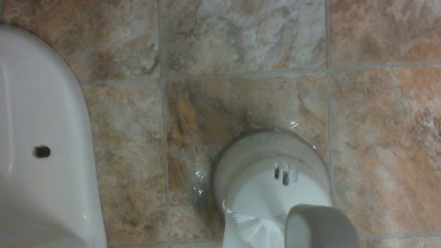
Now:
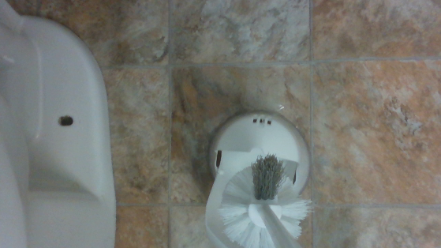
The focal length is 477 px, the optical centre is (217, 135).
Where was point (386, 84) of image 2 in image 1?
[416, 93]
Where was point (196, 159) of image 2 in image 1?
[198, 188]
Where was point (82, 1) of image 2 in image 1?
[52, 3]
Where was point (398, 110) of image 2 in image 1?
[430, 124]
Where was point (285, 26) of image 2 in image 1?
[296, 27]
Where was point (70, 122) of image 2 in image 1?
[47, 153]
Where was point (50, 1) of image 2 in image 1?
[15, 5]
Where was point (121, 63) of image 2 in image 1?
[104, 78]
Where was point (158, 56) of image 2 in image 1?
[147, 67]
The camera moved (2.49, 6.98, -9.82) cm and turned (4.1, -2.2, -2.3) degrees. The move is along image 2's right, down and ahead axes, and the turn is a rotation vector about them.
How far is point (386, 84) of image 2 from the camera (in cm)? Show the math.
In image 1: (416, 93)
Lens distortion: small
Without the rotation = (416, 93) rotated by (-4.1, 2.2, 2.3) degrees = (438, 135)
Parallax in x = 438 − 386 = 52 px
Pixels from centre = 438 − 217 = 221 px
Depth = (focal length × move right − pixels from centre × move ahead) / parallax = (477 × 2.49 − 221 × (-9.82)) / 52 = (1187.73 − (-2170.22)) / 52 = 3357.95 / 52 = 64.6 cm
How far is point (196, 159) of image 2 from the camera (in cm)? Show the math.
In image 1: (198, 188)
Lens distortion: small
Without the rotation = (198, 188) rotated by (-4.1, 2.2, 2.3) degrees = (213, 222)
Parallax in y = 222 − 159 = 63 px
Pixels from centre = 222 − 135 = 87 px
Depth = (focal length × move down − pixels from centre × move ahead) / parallax = (477 × 6.98 − 87 × (-9.82)) / 63 = (3329.46 − (-854.34)) / 63 = 4183.8 / 63 = 66.4 cm
